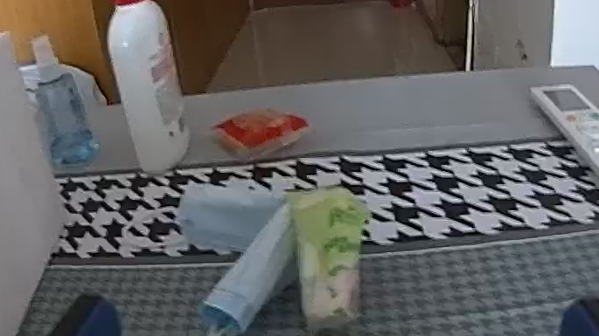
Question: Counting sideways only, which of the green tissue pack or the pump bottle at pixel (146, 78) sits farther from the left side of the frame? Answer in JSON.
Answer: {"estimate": "the green tissue pack"}

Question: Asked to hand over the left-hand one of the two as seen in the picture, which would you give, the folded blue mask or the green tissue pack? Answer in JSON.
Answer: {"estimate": "the folded blue mask"}

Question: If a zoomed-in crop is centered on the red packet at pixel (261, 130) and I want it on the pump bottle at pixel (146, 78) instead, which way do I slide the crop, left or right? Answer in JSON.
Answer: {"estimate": "left"}

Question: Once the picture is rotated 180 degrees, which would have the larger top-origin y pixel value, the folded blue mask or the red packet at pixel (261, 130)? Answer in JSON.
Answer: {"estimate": "the red packet"}

